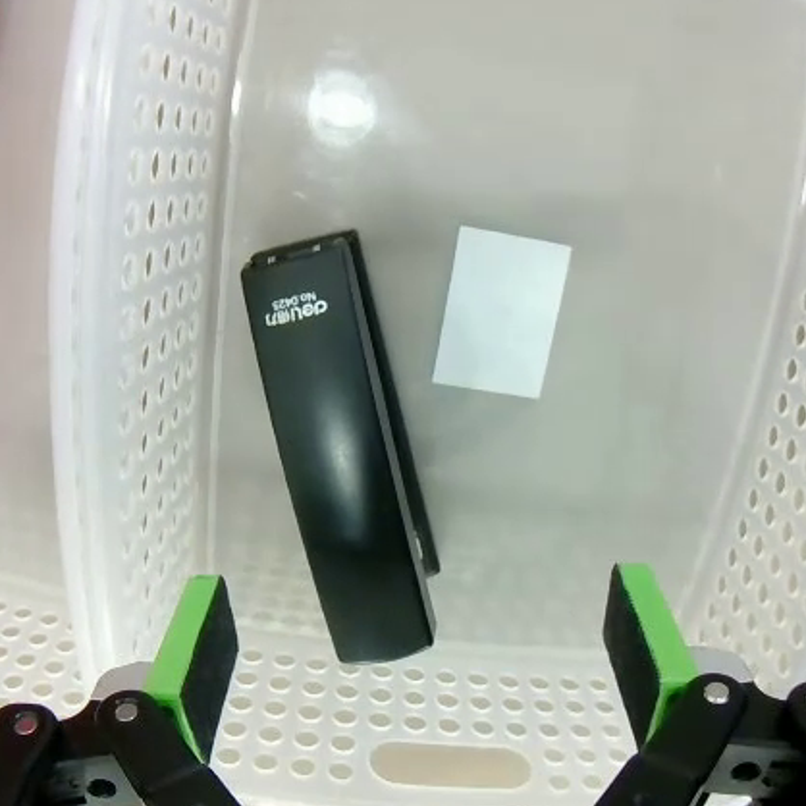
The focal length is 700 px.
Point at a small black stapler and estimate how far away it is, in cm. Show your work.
Location: (342, 442)
Edge pixels: (293, 243), (396, 660)
Apparent size = sqrt((396 - 293)^2 + (660 - 243)^2) = 430 px
Real size ≈ 11.6 cm
Depth = focal length * real size / apparent size = 700 * 11.6 / 430 = 18.9 cm
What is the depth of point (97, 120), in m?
0.13
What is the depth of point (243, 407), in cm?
22.5
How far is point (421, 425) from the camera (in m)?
0.23
